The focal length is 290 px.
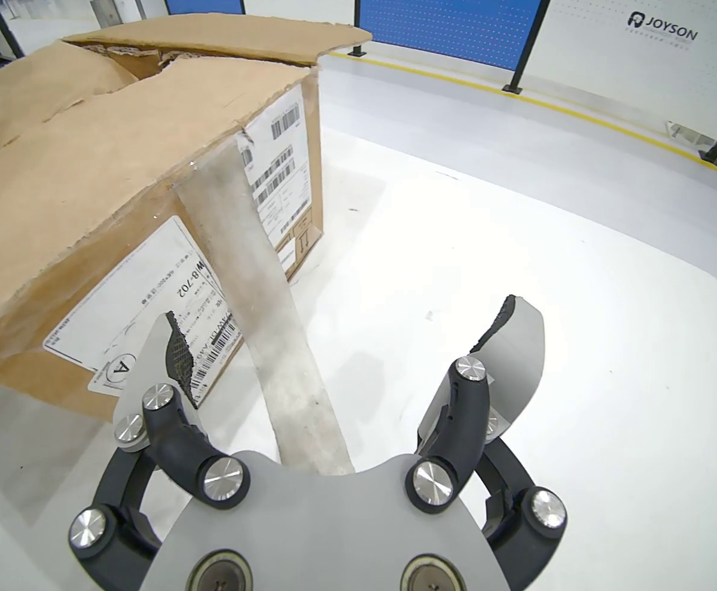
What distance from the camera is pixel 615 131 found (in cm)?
191.4

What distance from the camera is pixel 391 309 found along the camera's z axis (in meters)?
0.272

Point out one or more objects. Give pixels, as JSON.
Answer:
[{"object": "loose tape strip", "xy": [259, 290]}]

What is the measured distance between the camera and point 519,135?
5.921 ft

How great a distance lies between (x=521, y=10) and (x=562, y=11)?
262 mm

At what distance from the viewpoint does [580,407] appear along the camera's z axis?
0.754 ft

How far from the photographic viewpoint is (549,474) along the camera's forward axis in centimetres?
20.3

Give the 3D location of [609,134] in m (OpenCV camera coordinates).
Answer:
(1.681, -1.078, 1.888)

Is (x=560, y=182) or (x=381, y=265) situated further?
(x=560, y=182)

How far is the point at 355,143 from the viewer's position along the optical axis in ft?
1.417

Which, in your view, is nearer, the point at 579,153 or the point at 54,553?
the point at 54,553

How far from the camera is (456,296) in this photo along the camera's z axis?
0.930 ft

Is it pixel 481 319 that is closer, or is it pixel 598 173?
pixel 481 319

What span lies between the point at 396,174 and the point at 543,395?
30.5 cm

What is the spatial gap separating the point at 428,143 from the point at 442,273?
1.693 meters

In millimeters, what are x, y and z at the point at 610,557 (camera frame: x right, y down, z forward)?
(164, 169, 176)

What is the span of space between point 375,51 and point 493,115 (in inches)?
53.20

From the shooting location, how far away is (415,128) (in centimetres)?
180.5
